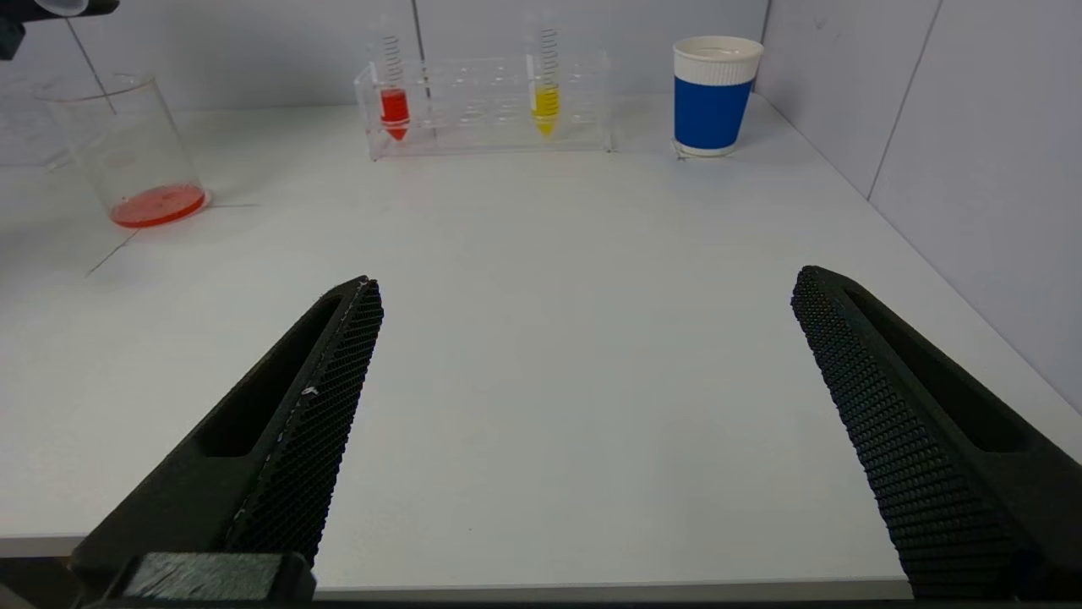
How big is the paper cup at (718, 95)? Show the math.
Physical span ≈ 10.9 cm
Edge pixels: (718, 36), (718, 155)
Apparent span = 155 - 36 = 119 px
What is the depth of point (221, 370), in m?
0.31
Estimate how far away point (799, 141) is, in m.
0.54
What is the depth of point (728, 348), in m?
0.31
